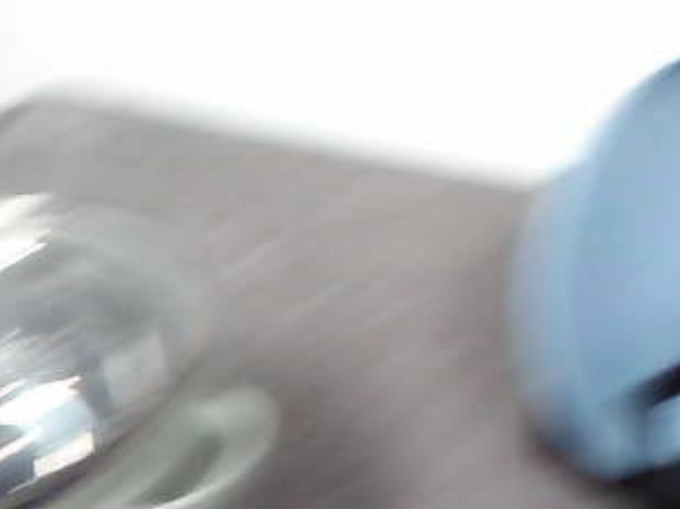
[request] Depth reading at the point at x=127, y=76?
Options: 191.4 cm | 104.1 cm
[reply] 104.1 cm
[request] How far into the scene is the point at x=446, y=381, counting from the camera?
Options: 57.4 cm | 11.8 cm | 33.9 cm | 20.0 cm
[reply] 57.4 cm
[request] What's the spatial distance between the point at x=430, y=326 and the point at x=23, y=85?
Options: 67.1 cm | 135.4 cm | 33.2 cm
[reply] 67.1 cm
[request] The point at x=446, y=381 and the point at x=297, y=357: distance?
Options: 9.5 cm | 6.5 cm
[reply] 9.5 cm
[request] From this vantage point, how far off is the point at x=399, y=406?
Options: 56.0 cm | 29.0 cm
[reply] 56.0 cm
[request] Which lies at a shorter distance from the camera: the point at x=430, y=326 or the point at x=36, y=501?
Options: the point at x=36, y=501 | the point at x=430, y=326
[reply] the point at x=36, y=501
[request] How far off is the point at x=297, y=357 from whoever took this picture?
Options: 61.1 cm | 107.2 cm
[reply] 61.1 cm
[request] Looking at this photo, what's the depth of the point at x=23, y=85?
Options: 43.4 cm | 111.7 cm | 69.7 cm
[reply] 111.7 cm
